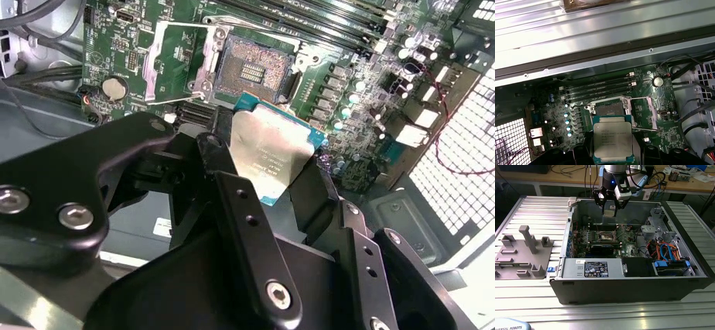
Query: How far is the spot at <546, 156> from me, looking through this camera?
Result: ~93 mm
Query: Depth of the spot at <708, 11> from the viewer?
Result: ~309 mm
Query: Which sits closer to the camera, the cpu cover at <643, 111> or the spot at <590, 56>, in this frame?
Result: The spot at <590, 56>
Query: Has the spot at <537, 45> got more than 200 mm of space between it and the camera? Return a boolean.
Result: True
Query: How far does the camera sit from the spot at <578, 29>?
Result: ~321 mm
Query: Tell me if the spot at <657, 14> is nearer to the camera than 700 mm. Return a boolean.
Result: True
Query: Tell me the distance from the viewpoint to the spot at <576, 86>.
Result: ~293 mm
